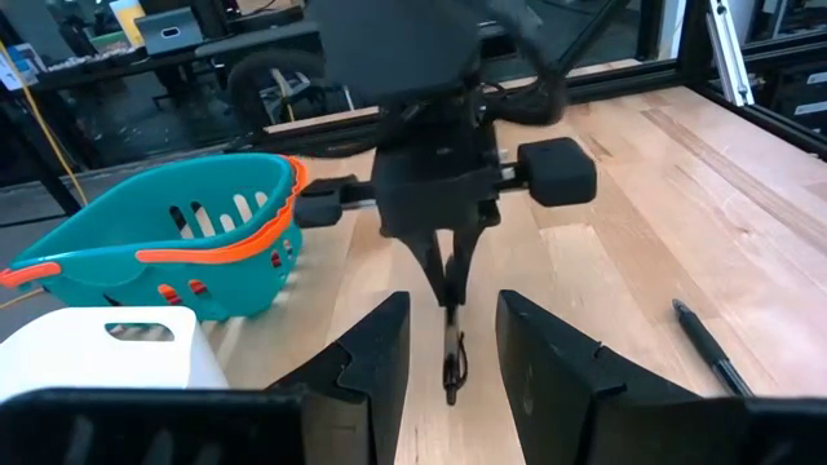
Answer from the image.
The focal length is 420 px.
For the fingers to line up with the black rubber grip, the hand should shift 170 mm to the right.
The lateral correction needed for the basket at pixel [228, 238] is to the left.
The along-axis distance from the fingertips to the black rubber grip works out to 126 mm.
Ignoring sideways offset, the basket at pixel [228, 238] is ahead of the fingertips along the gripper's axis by 189 mm.
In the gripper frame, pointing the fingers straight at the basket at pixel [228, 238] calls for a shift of 149 mm to the left and 50 mm down.
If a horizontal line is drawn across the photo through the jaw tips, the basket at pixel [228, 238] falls above it.
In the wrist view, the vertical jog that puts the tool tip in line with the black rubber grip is 96 mm down.
